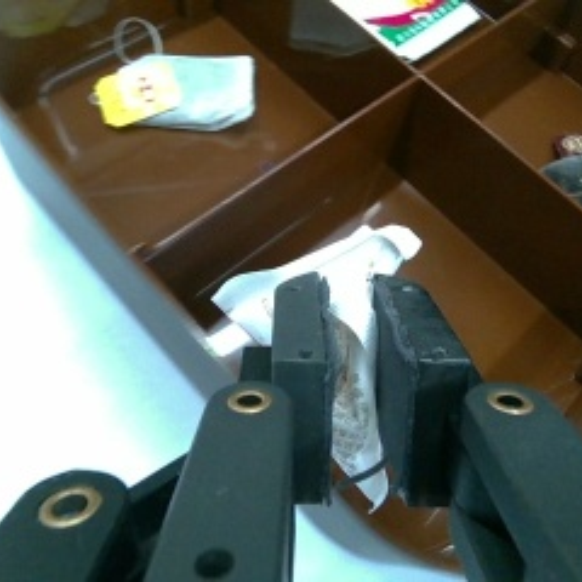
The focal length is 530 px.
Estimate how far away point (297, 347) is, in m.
0.079
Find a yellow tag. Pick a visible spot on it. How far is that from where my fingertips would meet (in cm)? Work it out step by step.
Where the fingertips would meet: at (345, 326), depth ≈ 11.4 cm
Yellow tag: at (139, 93), depth ≈ 22.5 cm
Forward = object depth − fingertip depth = 22.5 − 11.4 = 11.1 cm
Right of the fingertips ≈ -7.9 cm
Down from the fingertips ≈ -9.2 cm
Total distance = √(forward² + right² + down²) = √(11.1² + (-7.9)² + (-9.2)²) = 16.4 cm
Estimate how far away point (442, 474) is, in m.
0.079
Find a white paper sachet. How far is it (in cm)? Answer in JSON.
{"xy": [369, 253], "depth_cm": 11.7}
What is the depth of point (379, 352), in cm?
9.4
